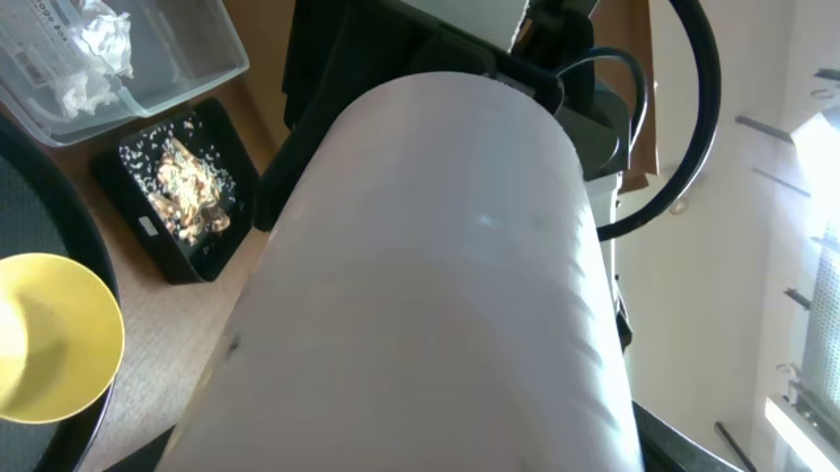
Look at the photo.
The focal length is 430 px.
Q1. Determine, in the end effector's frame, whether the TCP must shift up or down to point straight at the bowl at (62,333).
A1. Down

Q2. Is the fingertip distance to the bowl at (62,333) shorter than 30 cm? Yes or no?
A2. No

